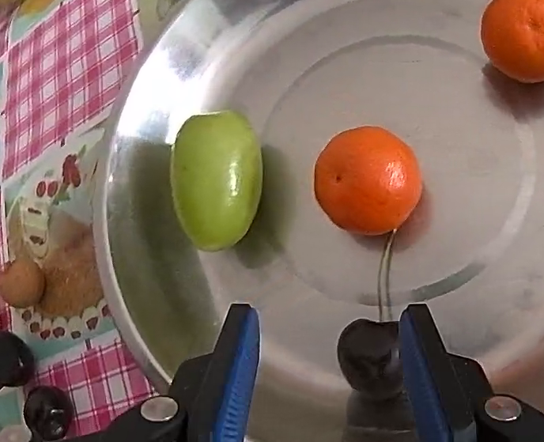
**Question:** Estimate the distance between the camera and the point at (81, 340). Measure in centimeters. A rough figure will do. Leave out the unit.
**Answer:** 22

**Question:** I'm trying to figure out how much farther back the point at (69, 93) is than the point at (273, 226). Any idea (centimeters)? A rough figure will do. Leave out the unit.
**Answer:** 9

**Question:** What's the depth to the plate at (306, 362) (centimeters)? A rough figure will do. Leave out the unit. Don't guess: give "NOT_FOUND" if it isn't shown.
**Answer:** 17

